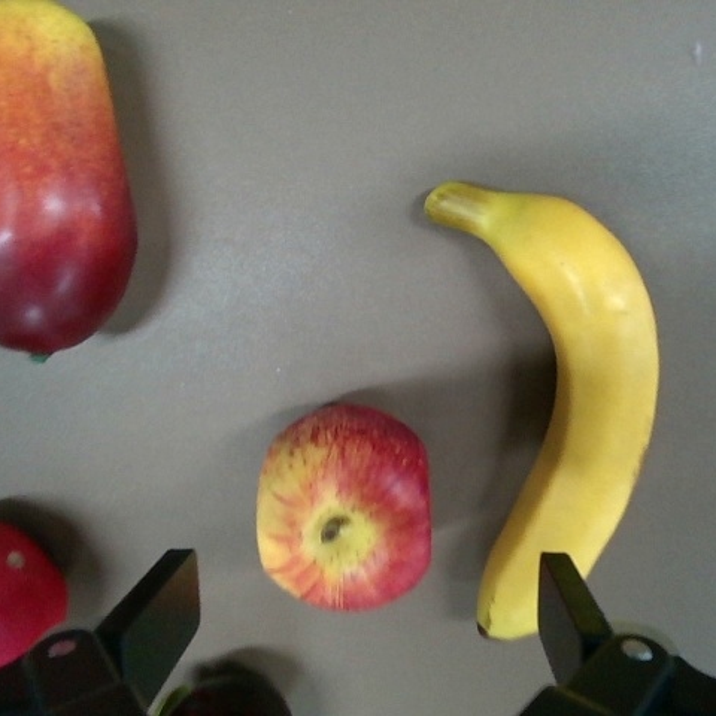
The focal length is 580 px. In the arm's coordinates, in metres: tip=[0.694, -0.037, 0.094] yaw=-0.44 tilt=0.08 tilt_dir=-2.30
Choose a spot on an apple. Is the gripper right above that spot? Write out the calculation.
Apple: pixel (345, 530)
Spot straight below the gripper: (376, 531)
Offset right in the picture: about -0.011 m
Offset up in the picture: about -0.002 m
Picture right, in the arm's axes = (cos(yaw), sin(yaw)) = (cos(-0.44), sin(-0.44)) = (0.905, -0.426)
Picture up, in the arm's axes = (-sin(yaw), cos(yaw)) = (0.426, 0.905)
Move = offset right * picture right + offset up * picture up = -0.011 * (0.905, -0.426) + (-0.002) * (0.426, 0.905) = (-0.011, 0.003) m
Target = tip + move = (0.694, -0.037) + (-0.011, 0.003) = (0.683, -0.034) m
Distance to move = sqrt((-0.011)^2 + 0.003^2) = 0.011 m
Lined up (within 0.02 m)? 0.011 < 0.02, so yes
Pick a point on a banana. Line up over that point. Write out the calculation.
Banana: pixel (573, 269)
Spot straight below the gripper: (376, 531)
Offset right in the picture: about 0.071 m
Offset up in the picture: about 0.086 m
Picture right, in the arm's axes = (cos(yaw), sin(yaw)) = (cos(-0.44), sin(-0.44)) = (0.905, -0.426)
Picture up, in the arm's axes = (-sin(yaw), cos(yaw)) = (0.426, 0.905)
Move = offset right * picture right + offset up * picture up = 0.071 * (0.905, -0.426) + 0.086 * (0.426, 0.905) = (0.101, 0.048) m
Target = tip + move = (0.694, -0.037) + (0.101, 0.048) = (0.795, 0.011) m
Distance to move = sqrt(0.101^2 + 0.048^2) = 0.112 m
Lined up before moving (within 0.02 m)? 0.112 >= 0.02, so no
